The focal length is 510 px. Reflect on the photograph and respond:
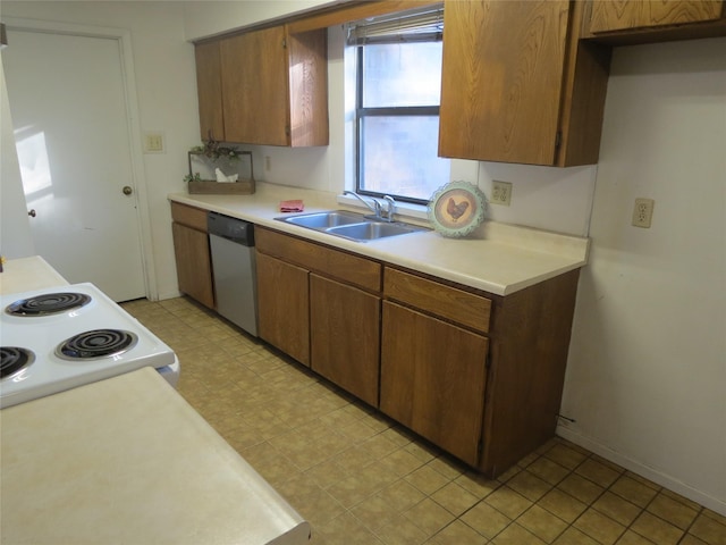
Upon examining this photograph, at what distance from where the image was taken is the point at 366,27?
292 centimetres

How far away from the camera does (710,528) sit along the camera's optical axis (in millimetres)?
1878

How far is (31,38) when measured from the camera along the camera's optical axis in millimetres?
3303

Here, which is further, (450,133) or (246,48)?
(246,48)

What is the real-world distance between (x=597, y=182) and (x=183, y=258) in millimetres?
3089

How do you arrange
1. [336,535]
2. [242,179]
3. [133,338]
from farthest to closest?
[242,179] → [336,535] → [133,338]

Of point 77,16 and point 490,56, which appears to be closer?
point 490,56

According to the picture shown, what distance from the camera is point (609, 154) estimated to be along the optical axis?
2039 millimetres

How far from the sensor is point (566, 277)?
2131 mm

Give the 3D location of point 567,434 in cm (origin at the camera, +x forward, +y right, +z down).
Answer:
(239, 96, 76)

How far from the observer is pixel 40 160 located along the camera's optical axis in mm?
3479

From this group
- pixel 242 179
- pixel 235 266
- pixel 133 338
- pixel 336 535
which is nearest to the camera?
pixel 133 338

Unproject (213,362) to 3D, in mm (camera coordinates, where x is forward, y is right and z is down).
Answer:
(3107, -913, 552)

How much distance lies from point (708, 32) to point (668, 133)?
1.19 ft

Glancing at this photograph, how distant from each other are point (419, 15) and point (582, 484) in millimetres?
2342

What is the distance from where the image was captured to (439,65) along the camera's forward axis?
2.71 meters

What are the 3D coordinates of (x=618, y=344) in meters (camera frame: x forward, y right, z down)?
(2.15, 1.08, 0.30)

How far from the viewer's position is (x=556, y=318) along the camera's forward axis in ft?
7.08

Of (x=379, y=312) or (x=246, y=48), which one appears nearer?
(x=379, y=312)

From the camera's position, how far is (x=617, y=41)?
182 cm

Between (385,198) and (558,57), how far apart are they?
4.34 ft

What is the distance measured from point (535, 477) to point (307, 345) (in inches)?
53.1

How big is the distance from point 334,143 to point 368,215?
591mm
